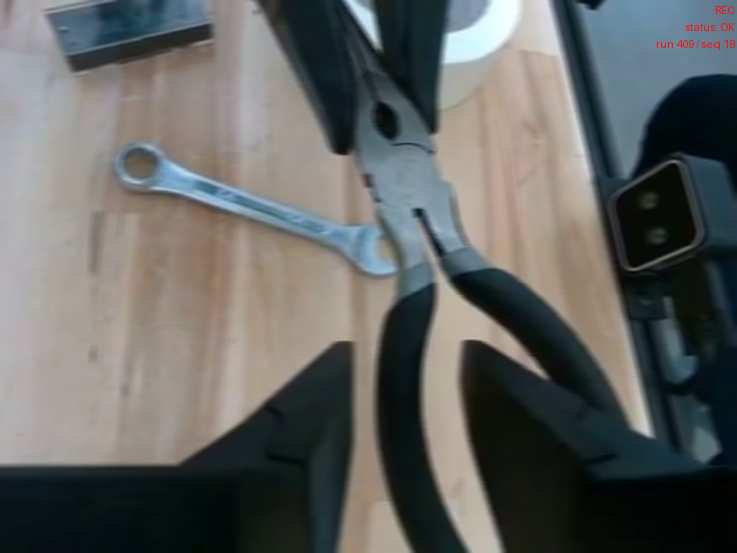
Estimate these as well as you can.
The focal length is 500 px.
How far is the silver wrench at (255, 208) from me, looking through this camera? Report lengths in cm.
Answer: 21.6
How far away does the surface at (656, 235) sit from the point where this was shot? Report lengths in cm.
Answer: 22.9
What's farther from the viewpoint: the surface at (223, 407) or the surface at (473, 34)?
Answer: surface at (473, 34)
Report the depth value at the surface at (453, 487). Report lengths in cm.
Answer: 19.9
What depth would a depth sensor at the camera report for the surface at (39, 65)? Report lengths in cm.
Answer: 21.8
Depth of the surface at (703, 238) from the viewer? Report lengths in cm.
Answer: 20.8
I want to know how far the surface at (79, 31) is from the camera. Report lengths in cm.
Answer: 21.7
